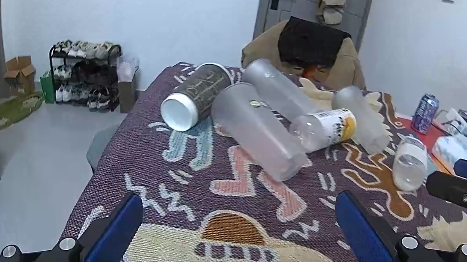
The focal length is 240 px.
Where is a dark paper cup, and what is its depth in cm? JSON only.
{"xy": [184, 107], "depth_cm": 36.0}
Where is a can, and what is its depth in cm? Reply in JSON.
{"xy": [427, 107], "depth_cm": 53.6}
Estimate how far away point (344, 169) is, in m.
0.37
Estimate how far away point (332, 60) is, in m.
0.99
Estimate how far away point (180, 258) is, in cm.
20.1
